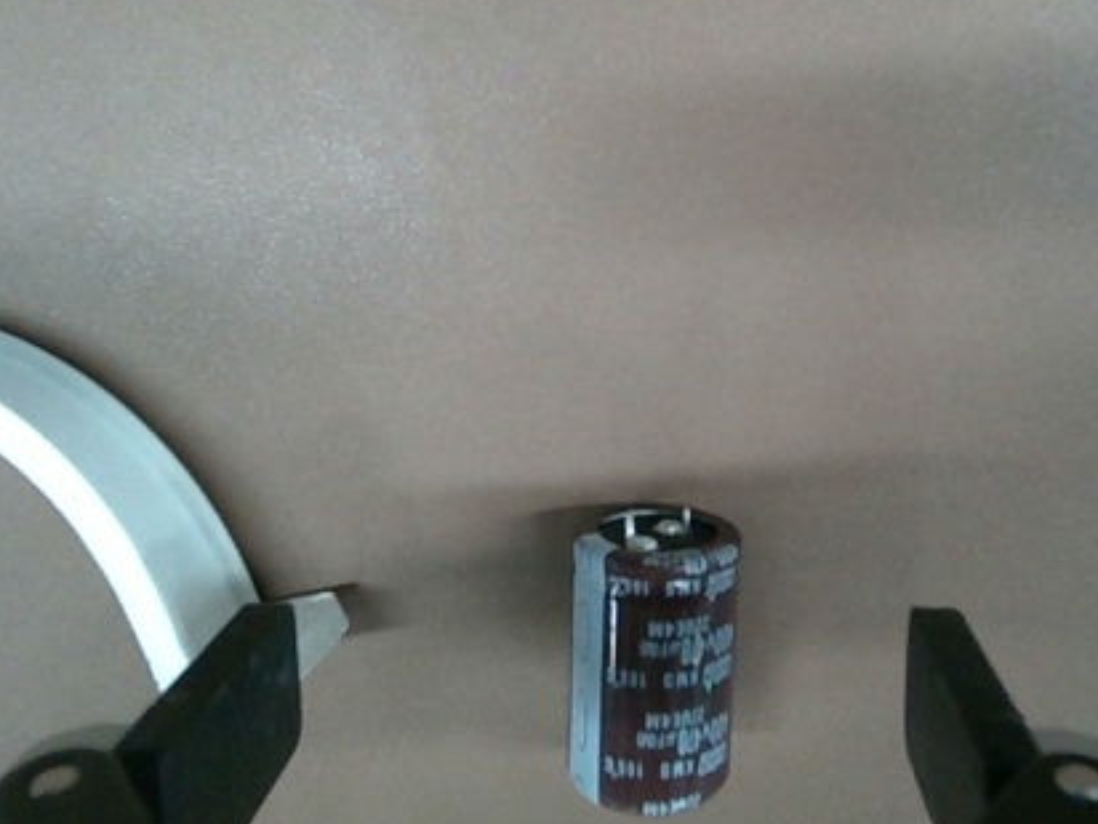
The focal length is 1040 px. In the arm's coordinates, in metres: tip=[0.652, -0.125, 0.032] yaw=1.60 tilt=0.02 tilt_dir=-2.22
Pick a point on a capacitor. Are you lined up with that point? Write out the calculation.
Capacitor: at (654, 569)
Where the gripper would land: (606, 638)
Gap right in the picture ≈ 0.008 m
Gap up in the picture ≈ 0.012 m
Picture right, in the arm's axes = (cos(yaw), sin(yaw)) = (cos(1.60), sin(1.60)) = (-0.029, 1.000)
Picture up, in the arm's axes = (-sin(yaw), cos(yaw)) = (-1.000, -0.029)
Move = gap right · picture right + gap up · picture up = 0.008 · (-0.029, 1.000) + 0.012 · (-1.000, -0.029) = (-0.012, 0.008) m
New position = tip + move = (0.652, -0.125) + (-0.012, 0.008) = (0.640, -0.117) m
Length of the move = √((-0.012)² + 0.008²) = 0.014 m
Lined up (within 0.02 m)? 0.014 < 0.02, so yes
